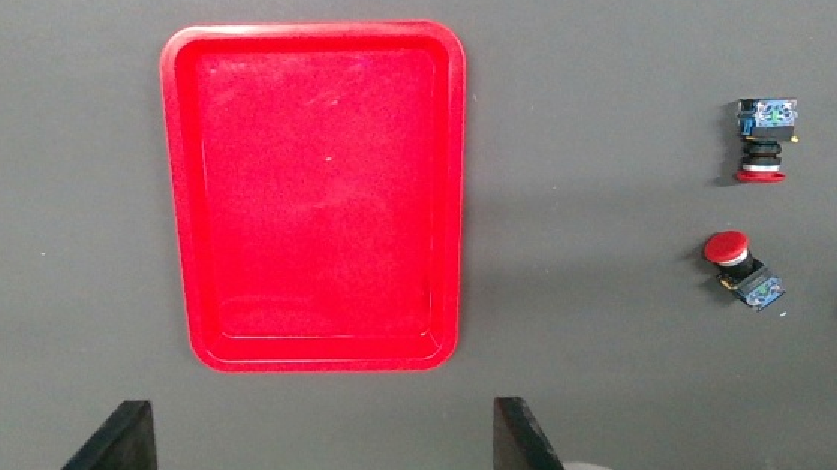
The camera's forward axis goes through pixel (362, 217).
Q: Hey, could you tell me where the red buttons sits relative to the gripper camera? Give me x, y, z in metres, with the axes defined as x right, y down, z forward.
A: (0.362, 0.045, 0.551)
